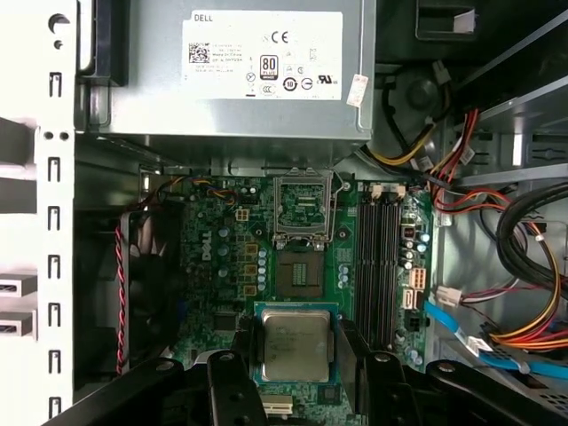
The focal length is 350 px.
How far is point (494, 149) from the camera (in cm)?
31.9
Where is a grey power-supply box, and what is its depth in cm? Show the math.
Pixel: (241, 80)
Opposite edges: (128, 83), (373, 83)
Span in pixels = 373 - 128 = 245 px
Physical span ≈ 11.9 cm
Distance = focal length * physical span / span in pixels = 350 * 11.9 / 245 = 17.0 cm
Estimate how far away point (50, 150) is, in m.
0.16
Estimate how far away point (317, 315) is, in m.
0.16
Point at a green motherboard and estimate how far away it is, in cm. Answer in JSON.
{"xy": [240, 275], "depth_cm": 31.6}
